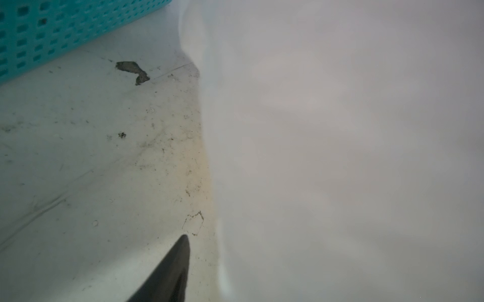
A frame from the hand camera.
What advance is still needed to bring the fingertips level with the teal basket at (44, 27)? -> 7.7 centimetres or so.
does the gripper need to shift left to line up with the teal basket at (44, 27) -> Yes.
